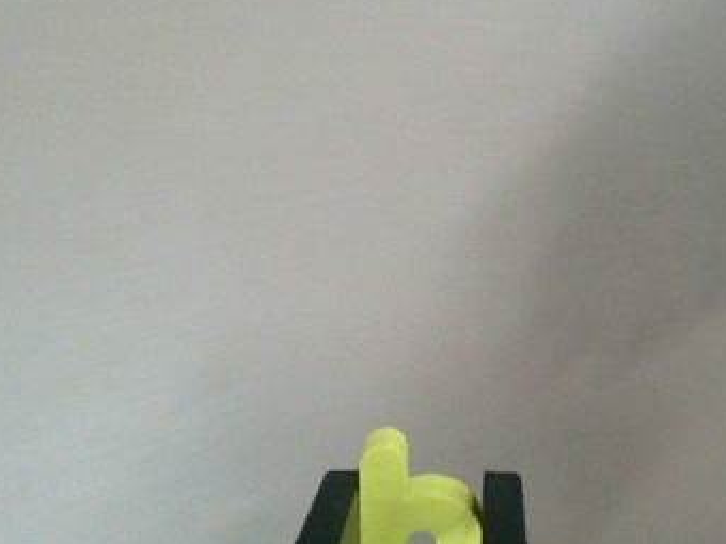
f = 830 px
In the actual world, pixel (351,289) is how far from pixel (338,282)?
It's about 4 mm.
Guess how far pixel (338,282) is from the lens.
Estimated at 218 mm.
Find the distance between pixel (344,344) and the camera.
Roughly 220 mm.
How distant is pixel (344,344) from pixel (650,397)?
Somewhere around 81 mm.
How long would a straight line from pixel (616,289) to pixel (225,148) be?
My estimate is 106 mm.
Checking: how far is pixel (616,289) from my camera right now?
Roughly 207 mm from the viewpoint.
